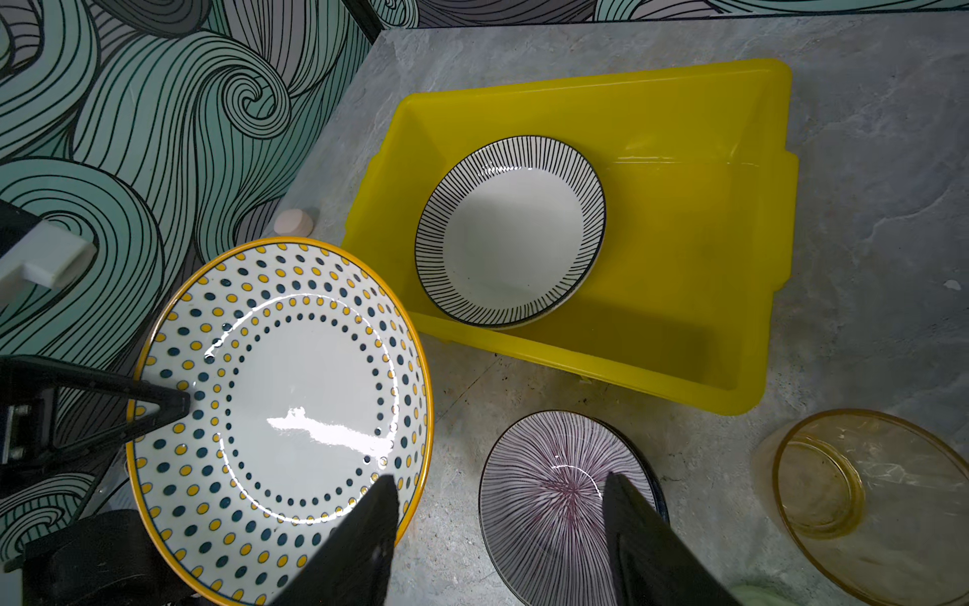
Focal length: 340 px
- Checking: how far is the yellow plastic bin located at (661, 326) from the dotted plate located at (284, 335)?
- I'd say 30.3 cm.
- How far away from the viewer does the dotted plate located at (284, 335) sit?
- Maybe 23.9 cm.
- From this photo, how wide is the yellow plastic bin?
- 23.9 cm
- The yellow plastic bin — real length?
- I'd guess 37.1 cm.
